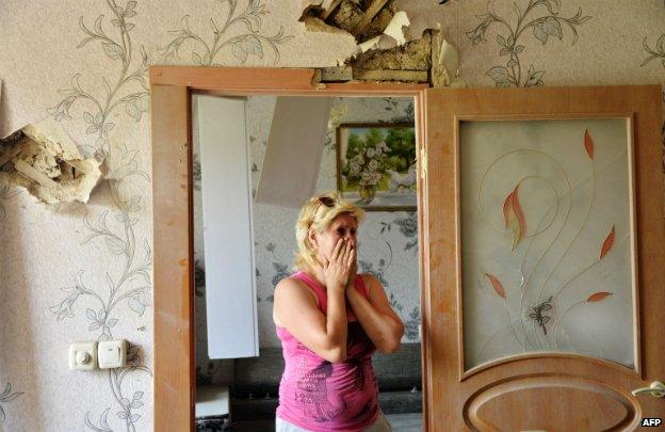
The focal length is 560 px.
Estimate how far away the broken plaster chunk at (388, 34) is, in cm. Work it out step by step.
Edge pixels: (359, 52), (406, 12)
Physical size ≈ 19.1 cm
Size in the image = √((406 - 359)² + (52 - 12)²) = 62 px
Depth = focal length · physical size / size in the image = 560 · 19.1 / 62 = 172.5 cm
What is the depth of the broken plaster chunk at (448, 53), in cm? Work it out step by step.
Edge pixels: (440, 27), (442, 87)
Physical size ≈ 18.9 cm
Size in the image = √((442 - 440)² + (87 - 27)²) = 60 px
Depth = focal length · physical size / size in the image = 560 · 18.9 / 60 = 176.4 cm
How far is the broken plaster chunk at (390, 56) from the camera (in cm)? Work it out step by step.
Edge pixels: (345, 61), (431, 60)
Physical size ≈ 27.1 cm
Size in the image = √((431 - 345)² + (61 - 60)²) = 86 px
Depth = focal length · physical size / size in the image = 560 · 27.1 / 86 = 176.5 cm
